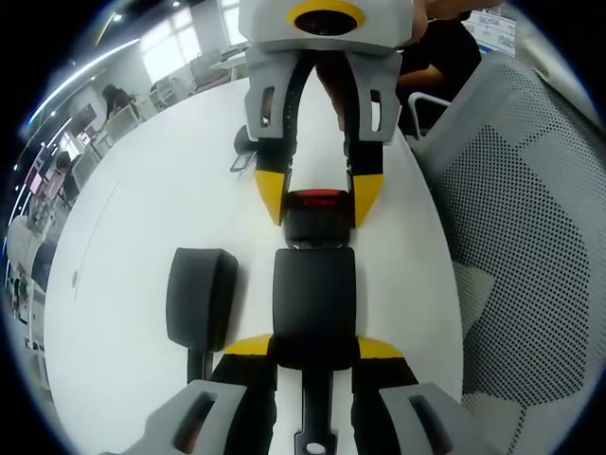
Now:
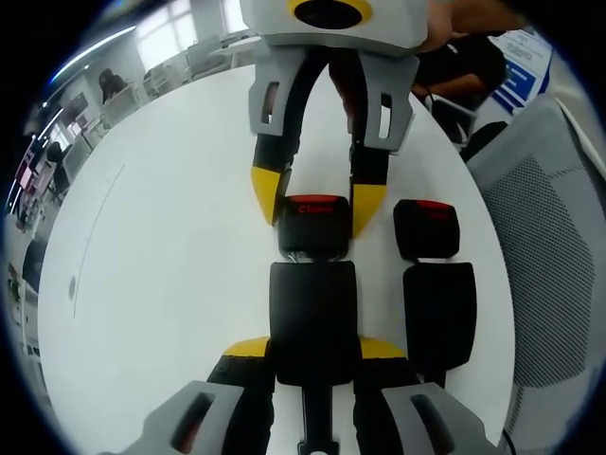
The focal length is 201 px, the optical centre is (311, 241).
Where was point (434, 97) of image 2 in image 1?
[417, 94]
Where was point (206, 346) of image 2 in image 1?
[147, 313]
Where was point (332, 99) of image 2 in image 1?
hidden
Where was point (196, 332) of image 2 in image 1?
[143, 302]
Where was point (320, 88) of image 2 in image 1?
hidden
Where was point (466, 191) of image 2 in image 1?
[401, 179]
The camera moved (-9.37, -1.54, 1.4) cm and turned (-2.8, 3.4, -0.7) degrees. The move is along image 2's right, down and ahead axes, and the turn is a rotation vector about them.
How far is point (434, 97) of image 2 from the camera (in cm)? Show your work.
In image 1: (417, 94)
Lens distortion: too large to triangulate
Estimated depth: about 47.5 cm
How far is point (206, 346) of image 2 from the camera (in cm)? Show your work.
In image 1: (147, 313)
Lens distortion: too large to triangulate
Estimated depth: about 11.8 cm
